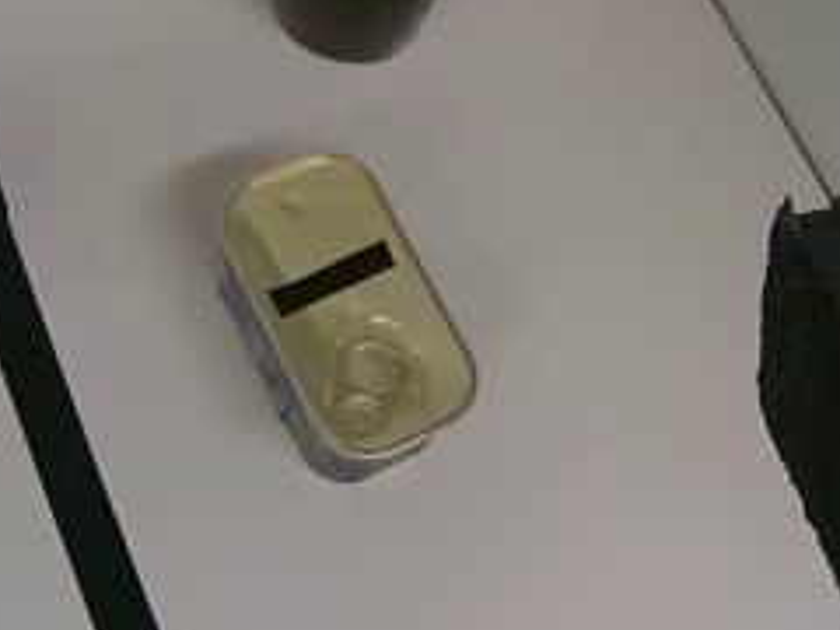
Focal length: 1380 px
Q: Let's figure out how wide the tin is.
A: 6.0 centimeters
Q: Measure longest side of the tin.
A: 10.3 centimeters
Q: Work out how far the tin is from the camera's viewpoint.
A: 44.2 centimeters
